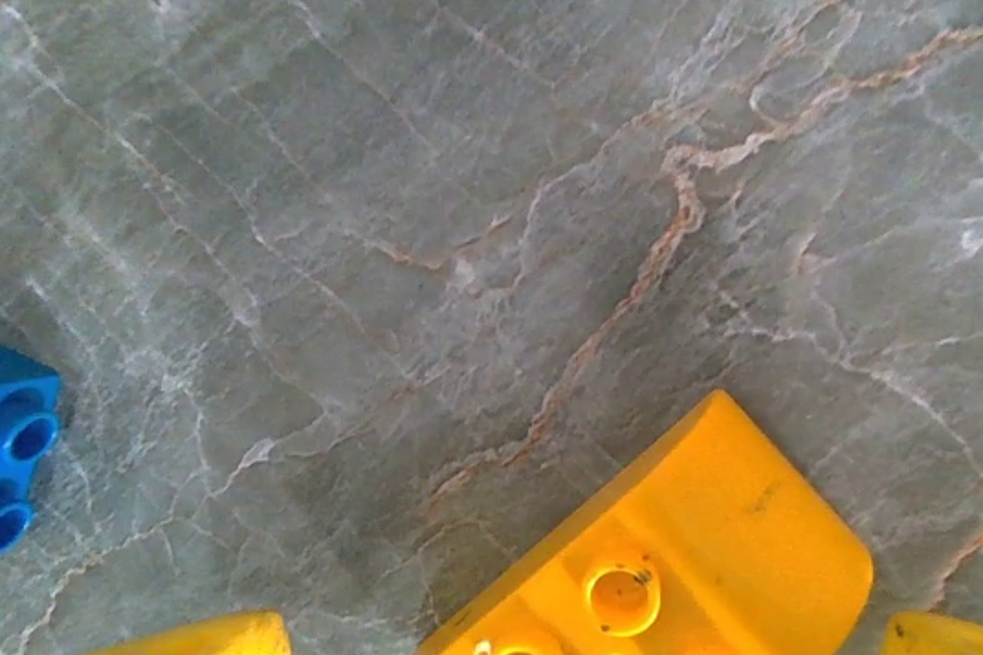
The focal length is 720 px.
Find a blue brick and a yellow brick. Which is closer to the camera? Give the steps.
Blue brick: at (22, 388), depth ≈ 10.8 cm
Yellow brick: at (705, 584), depth ≈ 8.7 cm
Depths: 8.7 < 10.8
Closer to the camera: yellow brick
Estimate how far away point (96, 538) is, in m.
0.117
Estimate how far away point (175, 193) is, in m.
0.108
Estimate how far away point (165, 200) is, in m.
0.108
